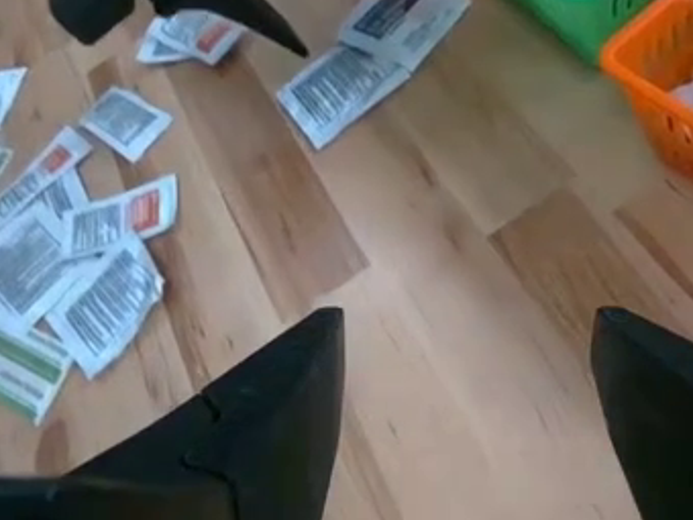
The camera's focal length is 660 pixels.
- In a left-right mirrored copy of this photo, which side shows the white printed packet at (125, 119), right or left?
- right
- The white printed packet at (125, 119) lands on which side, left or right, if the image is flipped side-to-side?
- right
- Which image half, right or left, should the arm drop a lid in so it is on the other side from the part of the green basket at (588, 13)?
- left
